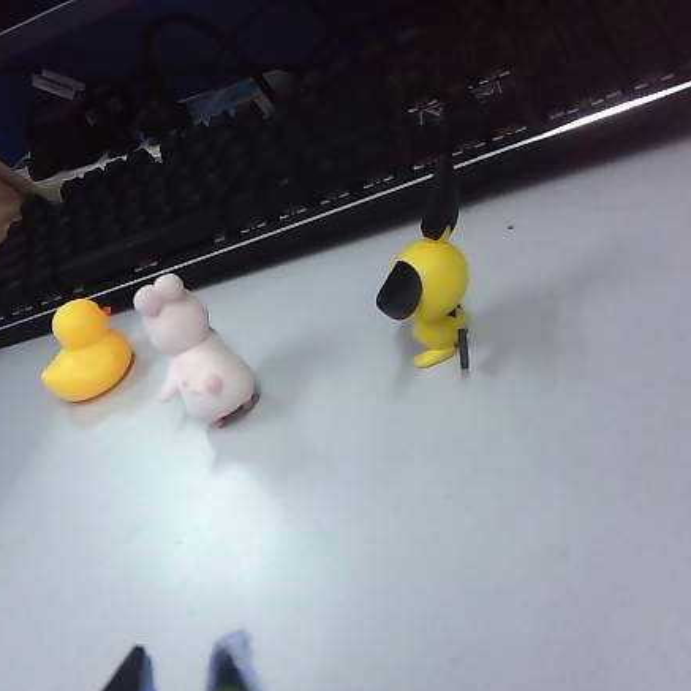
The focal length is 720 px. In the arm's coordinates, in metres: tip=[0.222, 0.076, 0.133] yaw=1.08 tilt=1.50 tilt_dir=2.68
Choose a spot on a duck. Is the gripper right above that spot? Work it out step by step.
Duck: at (84, 350)
Spot straight below the gripper: below the picture
Offset right in the picture ≈ -0.125 m
Offset up in the picture ≈ 0.255 m
Picture right, in the arm's axes = (cos(yaw), sin(yaw)) = (cos(1.08), sin(1.08)) = (0.471, 0.882)
Picture up, in the arm's axes = (-sin(yaw), cos(yaw)) = (-0.882, 0.471)
Move = offset right × picture right + offset up × picture up = -0.125 × (0.471, 0.882) + 0.255 × (-0.882, 0.471) = (-0.284, 0.010) m
New position = tip + move = (0.222, 0.076) + (-0.284, 0.010) = (-0.062, 0.086) m
Length of the move = √((-0.284)² + 0.010²) = 0.284 m
Lined up (within 0.02 m)? 0.284 ≥ 0.02, so no
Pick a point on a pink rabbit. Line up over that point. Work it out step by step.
Pink rabbit: at (196, 369)
Spot straight below the gripper: below the picture
Offset right in the picture ≈ -0.053 m
Offset up in the picture ≈ 0.194 m
Picture right, in the arm's axes = (cos(yaw), sin(yaw)) = (cos(1.08), sin(1.08)) = (0.471, 0.882)
Picture up, in the arm's axes = (-sin(yaw), cos(yaw)) = (-0.882, 0.471)
Move = offset right × picture right + offset up × picture up = -0.053 × (0.471, 0.882) + 0.194 × (-0.882, 0.471) = (-0.196, 0.045) m
New position = tip + move = (0.222, 0.076) + (-0.196, 0.045) = (0.026, 0.121) m
Length of the move = √((-0.196)² + 0.045²) = 0.201 m
Lined up to begin with (within 0.02 m)? 0.201 ≥ 0.02, so no
